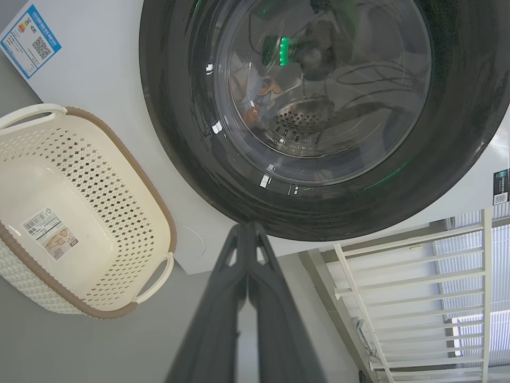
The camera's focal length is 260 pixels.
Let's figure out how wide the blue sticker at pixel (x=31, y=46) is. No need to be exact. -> 0.07m or so.
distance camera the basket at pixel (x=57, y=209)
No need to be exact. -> Close to 0.43m.
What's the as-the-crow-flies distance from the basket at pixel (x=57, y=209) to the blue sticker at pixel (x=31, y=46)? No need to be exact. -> The distance is about 0.26m.
